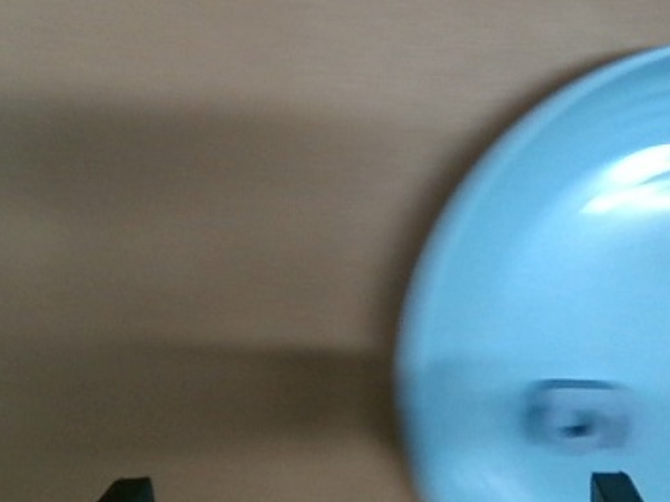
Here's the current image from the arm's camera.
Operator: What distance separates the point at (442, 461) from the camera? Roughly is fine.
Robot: roughly 22 centimetres
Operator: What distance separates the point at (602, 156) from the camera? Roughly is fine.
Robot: roughly 22 centimetres
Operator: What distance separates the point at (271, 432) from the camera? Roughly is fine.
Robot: roughly 24 centimetres
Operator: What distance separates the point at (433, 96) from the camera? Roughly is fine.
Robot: roughly 22 centimetres
